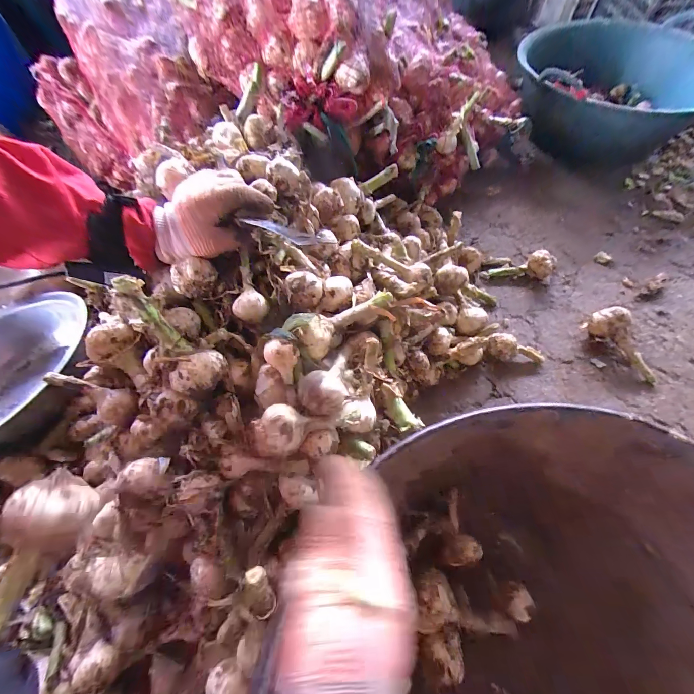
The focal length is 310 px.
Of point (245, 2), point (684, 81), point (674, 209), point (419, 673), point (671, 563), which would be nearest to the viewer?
point (419, 673)

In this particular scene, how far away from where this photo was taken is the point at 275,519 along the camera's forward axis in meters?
0.358

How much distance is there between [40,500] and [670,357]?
96.4 cm

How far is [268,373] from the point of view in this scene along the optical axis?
1.139 ft

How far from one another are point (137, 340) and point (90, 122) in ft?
2.268

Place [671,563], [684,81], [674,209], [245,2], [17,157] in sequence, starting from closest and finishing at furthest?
[17,157] → [671,563] → [245,2] → [674,209] → [684,81]

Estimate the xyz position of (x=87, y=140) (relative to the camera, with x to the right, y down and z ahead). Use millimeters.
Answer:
(-635, -505, 764)

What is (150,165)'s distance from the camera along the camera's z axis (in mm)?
418

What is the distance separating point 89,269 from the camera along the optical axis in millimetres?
348

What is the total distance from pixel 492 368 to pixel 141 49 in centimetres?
93.3

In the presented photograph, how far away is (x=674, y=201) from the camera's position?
80.9cm

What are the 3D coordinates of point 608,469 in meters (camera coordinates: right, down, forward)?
(0.344, 0.161, 0.411)

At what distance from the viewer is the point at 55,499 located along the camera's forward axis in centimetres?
25.7

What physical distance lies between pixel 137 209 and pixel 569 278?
82.9 cm

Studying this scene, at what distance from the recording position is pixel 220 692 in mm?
313

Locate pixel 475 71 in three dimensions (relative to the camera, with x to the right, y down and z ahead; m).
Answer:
(0.336, -0.720, 0.817)

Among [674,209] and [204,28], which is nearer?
[204,28]

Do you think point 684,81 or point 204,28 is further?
point 684,81

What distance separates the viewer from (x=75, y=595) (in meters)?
0.416

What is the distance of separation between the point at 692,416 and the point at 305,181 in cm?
76.4

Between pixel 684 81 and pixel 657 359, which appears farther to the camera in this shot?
pixel 684 81

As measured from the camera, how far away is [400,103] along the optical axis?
674mm

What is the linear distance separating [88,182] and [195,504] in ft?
1.170
